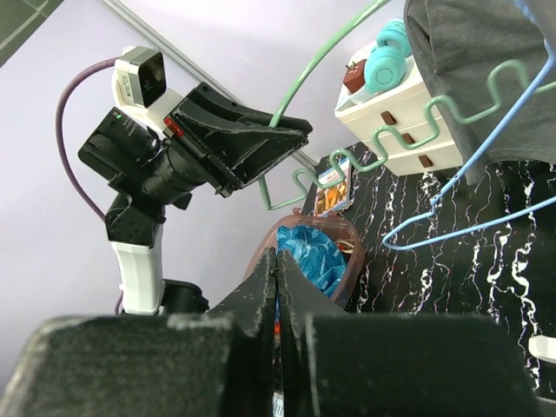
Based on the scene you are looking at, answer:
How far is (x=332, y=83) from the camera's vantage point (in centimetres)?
100.2

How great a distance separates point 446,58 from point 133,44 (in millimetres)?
919

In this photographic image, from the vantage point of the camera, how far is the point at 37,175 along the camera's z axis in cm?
84.2

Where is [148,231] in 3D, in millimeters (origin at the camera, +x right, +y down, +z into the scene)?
(-168, 24, 427)

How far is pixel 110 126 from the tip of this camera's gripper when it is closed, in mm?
292

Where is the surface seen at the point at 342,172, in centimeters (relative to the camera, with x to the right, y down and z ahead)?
(20.0, -13.0, 111.0)

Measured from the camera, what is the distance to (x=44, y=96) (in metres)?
0.878

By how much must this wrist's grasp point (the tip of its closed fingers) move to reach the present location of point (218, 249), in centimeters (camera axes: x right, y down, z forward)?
(-20.0, 10.1, 94.2)

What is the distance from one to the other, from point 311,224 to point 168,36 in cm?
73.6

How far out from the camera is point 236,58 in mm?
1040

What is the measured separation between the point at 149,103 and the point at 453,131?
51.8 cm

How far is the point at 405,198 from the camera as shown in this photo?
86.4 centimetres

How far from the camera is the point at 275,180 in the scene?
1268mm

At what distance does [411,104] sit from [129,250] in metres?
0.589

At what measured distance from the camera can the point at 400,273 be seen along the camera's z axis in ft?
2.468

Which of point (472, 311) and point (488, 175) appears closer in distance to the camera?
point (472, 311)

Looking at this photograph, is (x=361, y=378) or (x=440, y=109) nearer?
(x=361, y=378)

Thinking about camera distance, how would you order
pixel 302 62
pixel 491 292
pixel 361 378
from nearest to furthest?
pixel 361 378
pixel 491 292
pixel 302 62

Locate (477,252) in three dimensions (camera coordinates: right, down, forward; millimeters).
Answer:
(372, 76, 641)

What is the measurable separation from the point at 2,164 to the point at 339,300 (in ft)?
2.796

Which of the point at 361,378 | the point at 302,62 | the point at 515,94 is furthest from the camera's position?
the point at 302,62

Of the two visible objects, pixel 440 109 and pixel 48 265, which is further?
pixel 48 265

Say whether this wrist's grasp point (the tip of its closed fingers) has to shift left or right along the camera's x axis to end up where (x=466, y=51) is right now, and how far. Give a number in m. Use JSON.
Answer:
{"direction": "right", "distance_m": 0.278}

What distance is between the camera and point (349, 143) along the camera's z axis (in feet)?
3.969

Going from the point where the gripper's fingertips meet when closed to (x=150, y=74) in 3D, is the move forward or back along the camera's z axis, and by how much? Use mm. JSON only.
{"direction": "forward", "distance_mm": 163}

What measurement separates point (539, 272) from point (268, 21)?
2.717 feet

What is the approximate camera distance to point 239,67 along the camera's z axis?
3.490ft
